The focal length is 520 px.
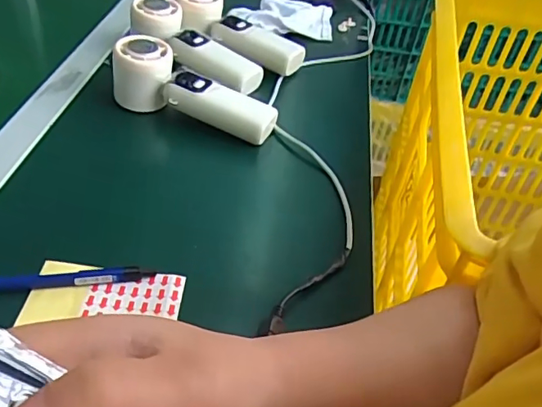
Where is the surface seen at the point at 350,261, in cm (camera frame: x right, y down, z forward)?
(5.5, 4.3, 38.4)

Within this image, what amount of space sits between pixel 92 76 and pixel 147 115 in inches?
3.79

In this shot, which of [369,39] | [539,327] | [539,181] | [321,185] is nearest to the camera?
[539,327]

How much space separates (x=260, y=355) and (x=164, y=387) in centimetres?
6.5

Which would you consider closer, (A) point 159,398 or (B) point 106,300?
(A) point 159,398

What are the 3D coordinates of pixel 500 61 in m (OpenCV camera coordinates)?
(0.281, -0.175, 0.703)

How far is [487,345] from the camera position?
232 millimetres

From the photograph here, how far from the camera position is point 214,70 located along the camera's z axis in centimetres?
55.9

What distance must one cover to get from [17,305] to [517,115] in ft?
2.211

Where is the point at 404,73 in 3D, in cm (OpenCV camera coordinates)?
(29.2, -29.0, 124.4)

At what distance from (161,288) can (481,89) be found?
0.555 metres

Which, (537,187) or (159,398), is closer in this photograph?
(159,398)

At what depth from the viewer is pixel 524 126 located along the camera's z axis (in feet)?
2.485

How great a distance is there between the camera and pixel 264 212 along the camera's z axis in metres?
0.523

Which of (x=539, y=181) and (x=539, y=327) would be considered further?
(x=539, y=181)

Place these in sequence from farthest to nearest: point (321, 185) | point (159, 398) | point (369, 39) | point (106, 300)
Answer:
1. point (369, 39)
2. point (321, 185)
3. point (106, 300)
4. point (159, 398)

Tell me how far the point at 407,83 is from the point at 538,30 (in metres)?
0.598

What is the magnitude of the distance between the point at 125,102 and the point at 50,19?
0.930 metres

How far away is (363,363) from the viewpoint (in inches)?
9.46

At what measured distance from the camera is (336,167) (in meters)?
0.465

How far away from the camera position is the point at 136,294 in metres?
0.339

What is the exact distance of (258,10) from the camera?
677mm

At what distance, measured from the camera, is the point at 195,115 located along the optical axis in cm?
49.3
